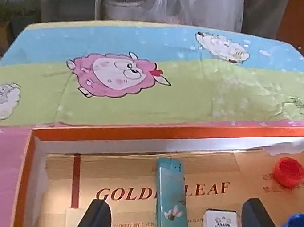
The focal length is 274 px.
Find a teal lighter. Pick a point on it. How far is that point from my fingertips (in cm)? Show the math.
Where the fingertips would meet: pixel (178, 204), depth ≈ 13.1 cm
Teal lighter: pixel (172, 204), depth ≈ 19.9 cm
Forward = object depth − fingertip depth = 19.9 − 13.1 = 6.8 cm
Right of the fingertips ≈ -0.4 cm
Down from the fingertips ≈ 1.8 cm
Straight-line distance = √(forward² + right² + down²) = √(6.8² + (-0.4)² + 1.8²) = 7.0 cm
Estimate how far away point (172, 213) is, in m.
0.193
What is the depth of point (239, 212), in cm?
21.5
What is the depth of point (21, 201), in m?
0.166
